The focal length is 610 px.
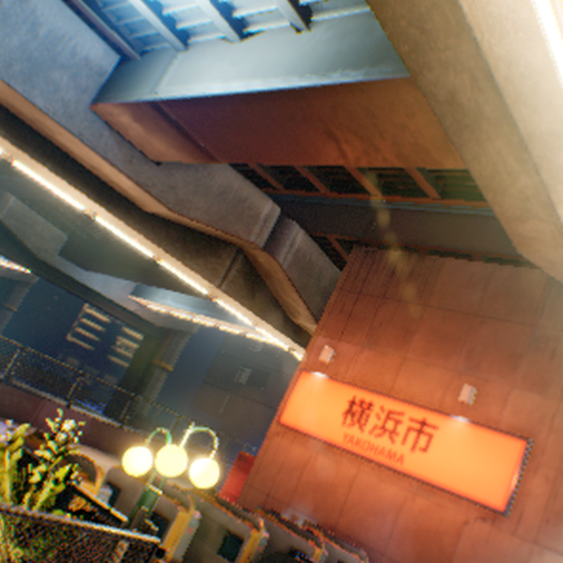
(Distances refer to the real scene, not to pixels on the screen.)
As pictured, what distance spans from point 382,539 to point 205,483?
8839 millimetres

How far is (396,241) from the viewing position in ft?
57.7

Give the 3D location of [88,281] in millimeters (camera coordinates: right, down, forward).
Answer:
(-11481, 109, 39190)

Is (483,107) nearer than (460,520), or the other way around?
(483,107)

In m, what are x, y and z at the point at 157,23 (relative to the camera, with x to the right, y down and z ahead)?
(-2.34, -5.07, 12.68)

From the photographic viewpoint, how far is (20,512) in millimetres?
4626

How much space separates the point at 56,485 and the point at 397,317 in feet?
37.8

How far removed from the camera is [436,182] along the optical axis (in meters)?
14.0

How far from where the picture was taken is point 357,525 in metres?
13.9

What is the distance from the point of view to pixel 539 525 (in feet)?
37.8

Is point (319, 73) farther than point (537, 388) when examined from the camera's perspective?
No

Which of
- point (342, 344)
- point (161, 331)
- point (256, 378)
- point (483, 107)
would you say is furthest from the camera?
point (256, 378)

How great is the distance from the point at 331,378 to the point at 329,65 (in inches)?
350

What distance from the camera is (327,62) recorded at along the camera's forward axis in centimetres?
984

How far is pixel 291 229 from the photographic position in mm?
19617

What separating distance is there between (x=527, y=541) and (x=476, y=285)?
624 cm

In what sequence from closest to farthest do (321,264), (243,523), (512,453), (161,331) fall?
(243,523), (512,453), (321,264), (161,331)

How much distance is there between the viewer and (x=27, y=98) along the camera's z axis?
13.8 m

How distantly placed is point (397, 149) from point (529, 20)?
5.46 m

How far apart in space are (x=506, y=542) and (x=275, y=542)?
4676 mm

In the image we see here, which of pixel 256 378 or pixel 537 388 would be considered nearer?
pixel 537 388

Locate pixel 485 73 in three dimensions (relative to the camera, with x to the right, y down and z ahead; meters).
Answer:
(2.23, -2.23, 6.43)

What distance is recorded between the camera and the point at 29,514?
4.67 meters
